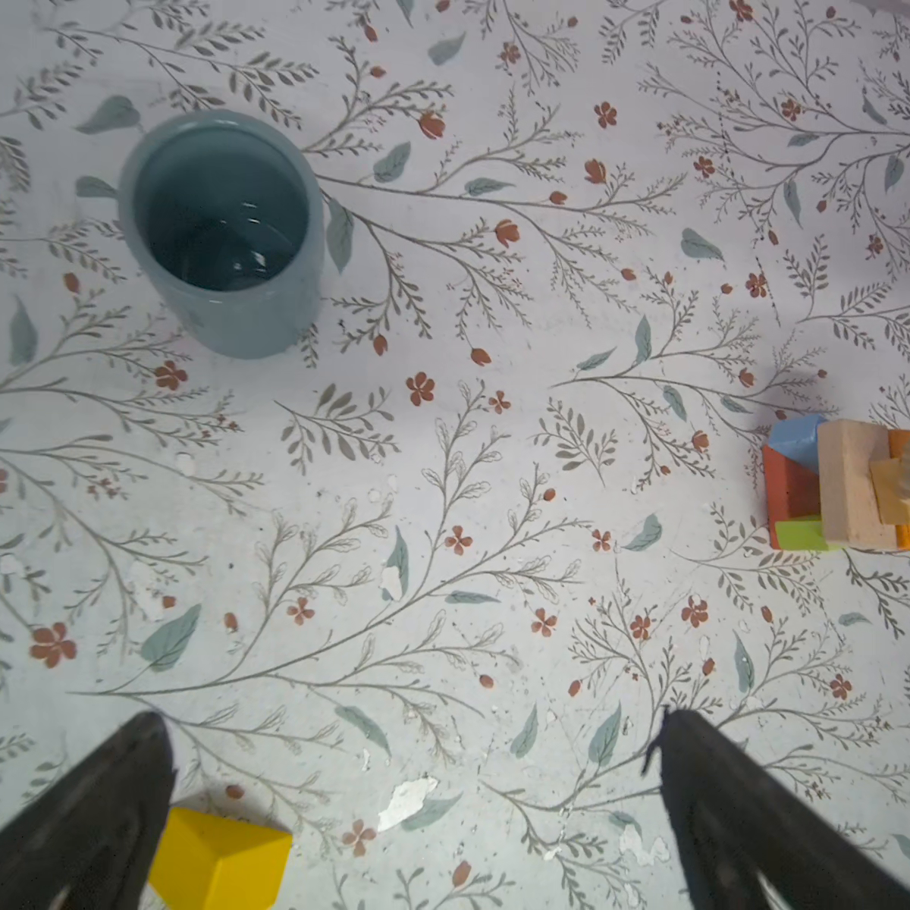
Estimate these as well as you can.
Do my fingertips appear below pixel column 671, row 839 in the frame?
no

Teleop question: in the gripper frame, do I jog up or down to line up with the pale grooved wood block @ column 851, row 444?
down

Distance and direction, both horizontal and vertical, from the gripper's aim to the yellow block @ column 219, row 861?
8.1 centimetres to the left, 14.6 centimetres down

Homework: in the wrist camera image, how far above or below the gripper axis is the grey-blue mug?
7.8 centimetres up

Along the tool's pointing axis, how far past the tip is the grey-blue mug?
20.6 centimetres

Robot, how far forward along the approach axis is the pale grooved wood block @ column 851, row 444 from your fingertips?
16.8 centimetres

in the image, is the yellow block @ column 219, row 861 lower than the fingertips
yes

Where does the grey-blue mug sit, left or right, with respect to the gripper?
left

